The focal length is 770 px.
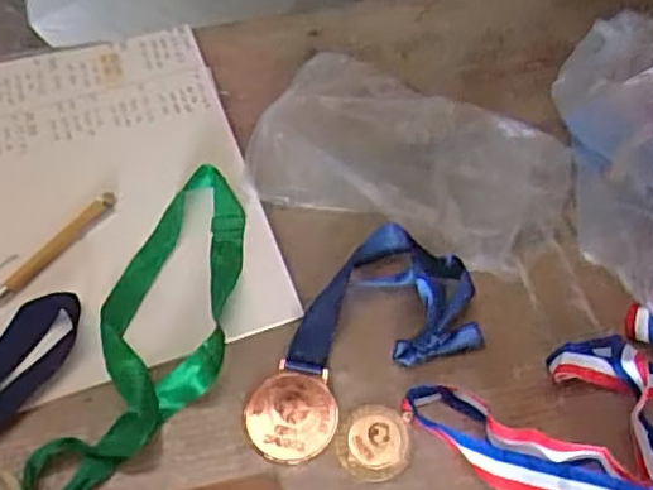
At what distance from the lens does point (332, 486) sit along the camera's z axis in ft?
1.713

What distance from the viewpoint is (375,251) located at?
1.891 feet

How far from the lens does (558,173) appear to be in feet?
2.086

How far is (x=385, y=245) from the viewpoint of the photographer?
57.7 cm

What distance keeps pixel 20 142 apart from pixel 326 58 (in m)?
0.283

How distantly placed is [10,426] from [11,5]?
180.2 cm

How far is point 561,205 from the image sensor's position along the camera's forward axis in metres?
0.622

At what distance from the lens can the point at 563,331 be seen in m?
0.551

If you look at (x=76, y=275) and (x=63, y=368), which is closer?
(x=63, y=368)

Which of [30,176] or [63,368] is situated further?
[30,176]

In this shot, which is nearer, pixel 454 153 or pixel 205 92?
pixel 454 153

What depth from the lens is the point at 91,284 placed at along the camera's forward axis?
0.653m

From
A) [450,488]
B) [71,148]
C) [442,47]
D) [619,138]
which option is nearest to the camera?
[450,488]

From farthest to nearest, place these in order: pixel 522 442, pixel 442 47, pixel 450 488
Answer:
1. pixel 442 47
2. pixel 450 488
3. pixel 522 442

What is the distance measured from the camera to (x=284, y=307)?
22.29 inches

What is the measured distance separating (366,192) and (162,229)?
16.4 cm

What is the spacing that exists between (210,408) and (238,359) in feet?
0.136

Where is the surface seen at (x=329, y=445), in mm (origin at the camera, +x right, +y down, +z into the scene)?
(2, 131, 504)

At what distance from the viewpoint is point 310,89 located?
67.9 centimetres

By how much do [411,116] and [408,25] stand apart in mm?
138

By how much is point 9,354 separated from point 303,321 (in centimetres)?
21.0

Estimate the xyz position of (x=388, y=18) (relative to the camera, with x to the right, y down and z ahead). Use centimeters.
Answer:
(6.1, -22.3, 75.8)

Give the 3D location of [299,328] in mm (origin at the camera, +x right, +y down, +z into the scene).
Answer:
(-19, 60, 551)
